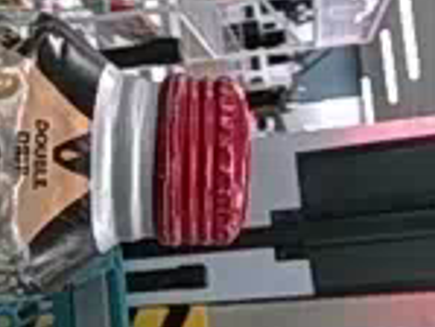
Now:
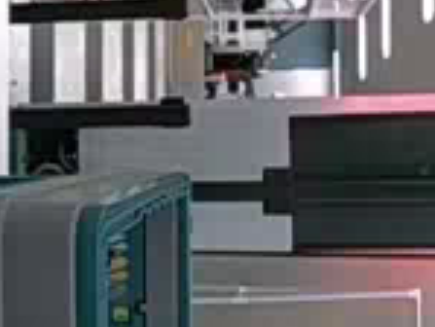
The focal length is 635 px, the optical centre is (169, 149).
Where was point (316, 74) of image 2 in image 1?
[347, 103]
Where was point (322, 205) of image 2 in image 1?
[337, 245]
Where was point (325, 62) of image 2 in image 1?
[355, 90]
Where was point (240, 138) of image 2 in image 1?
[257, 179]
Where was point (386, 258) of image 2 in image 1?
[425, 292]
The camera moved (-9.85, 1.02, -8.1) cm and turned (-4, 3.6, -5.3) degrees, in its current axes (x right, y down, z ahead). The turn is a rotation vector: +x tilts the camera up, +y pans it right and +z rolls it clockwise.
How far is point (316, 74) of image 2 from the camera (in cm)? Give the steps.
In image 1: (347, 103)
Lens distortion: small
Corrected for the turn = (347, 103) rotated by (4, -3.6, 5.3) degrees = (311, 74)
Shift in x = 311 - 316 = -5 px, too small to triangulate
Depth by eye ~ 708.6 cm
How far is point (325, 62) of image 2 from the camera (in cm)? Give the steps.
In image 1: (355, 90)
Lens distortion: small
Corrected for the turn = (355, 90) rotated by (4, -3.6, 5.3) degrees = (320, 62)
Shift in x = 320 - 325 = -5 px, too small to triangulate
Depth by eye ~ 708.6 cm
